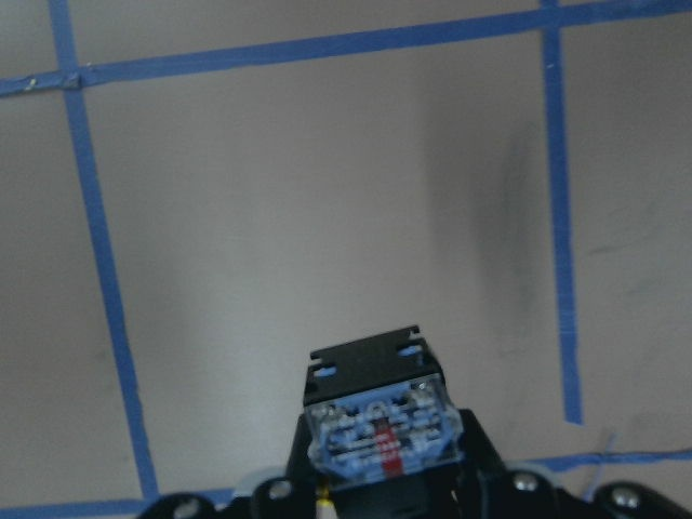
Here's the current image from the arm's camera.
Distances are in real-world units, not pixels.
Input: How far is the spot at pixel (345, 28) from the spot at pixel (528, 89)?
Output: 9.6 centimeters
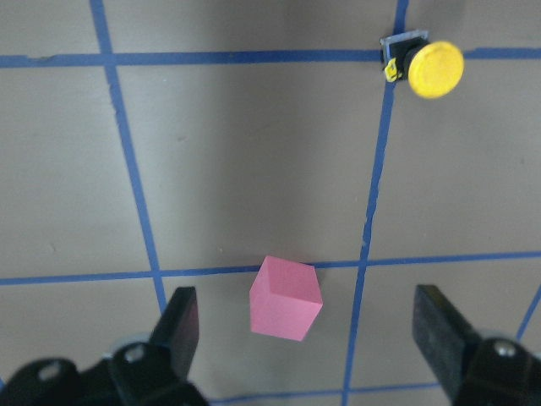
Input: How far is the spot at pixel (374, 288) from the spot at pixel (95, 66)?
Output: 38.1 centimeters
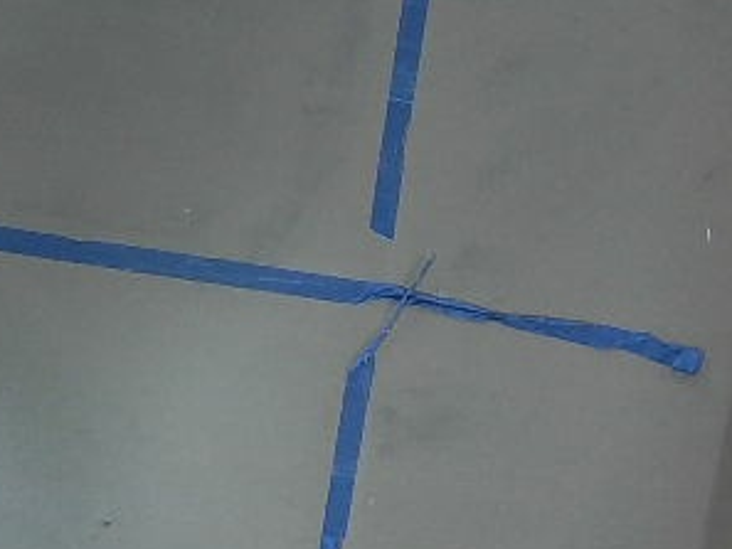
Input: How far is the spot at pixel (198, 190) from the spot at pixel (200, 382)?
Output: 7.6 centimeters
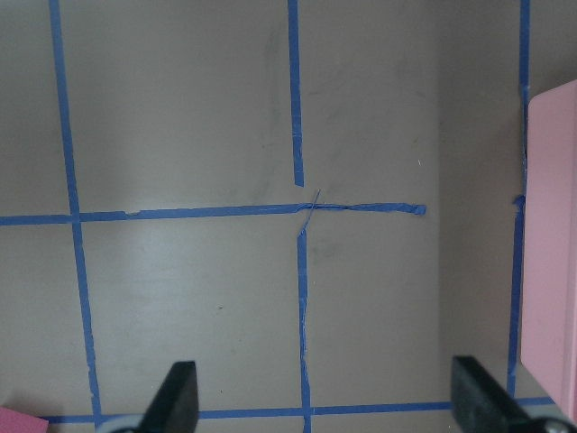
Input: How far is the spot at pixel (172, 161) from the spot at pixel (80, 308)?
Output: 19.5 centimeters
